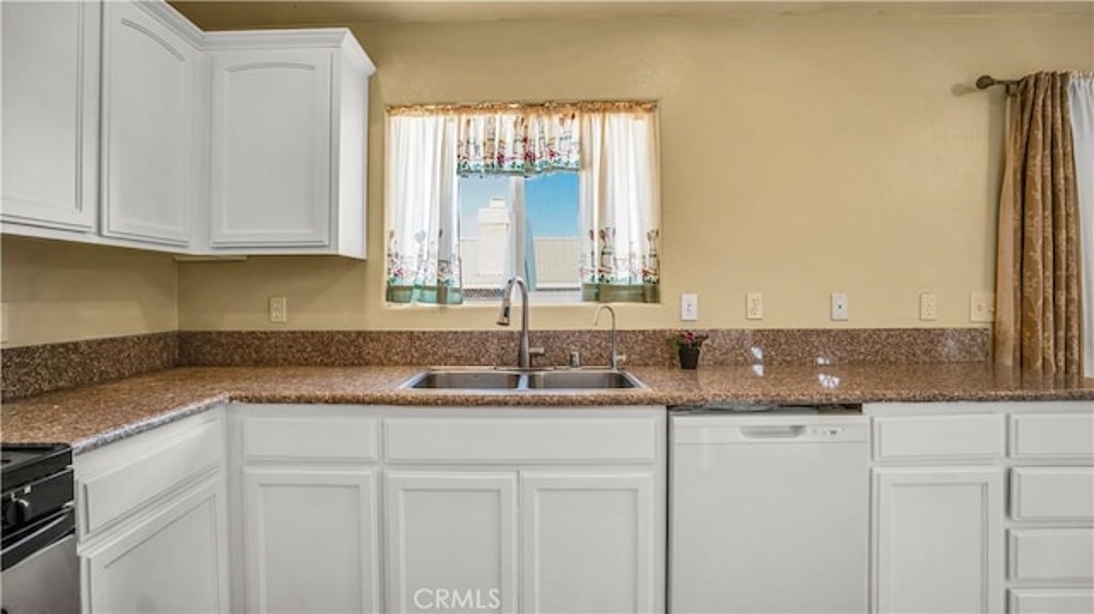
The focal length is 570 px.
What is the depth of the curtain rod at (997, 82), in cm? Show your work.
Edge pixels: (975, 81), (1018, 85)
Actual span ≈ 17.5 cm
Apparent span = √((1018 − 975)² + (85 − 81)²) = 43 px
Distance = focal length × actual span ÷ apparent span = 570 × 17.5 ÷ 43 = 232.0 cm
